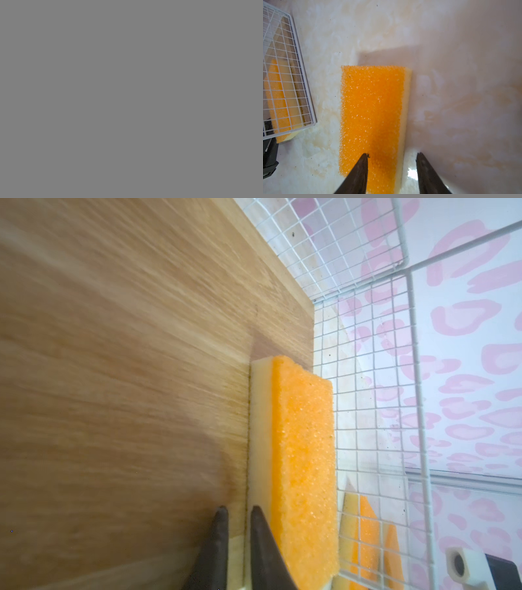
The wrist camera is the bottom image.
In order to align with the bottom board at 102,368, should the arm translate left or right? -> Left
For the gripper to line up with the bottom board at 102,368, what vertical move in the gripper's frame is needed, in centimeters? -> 6.4 cm up
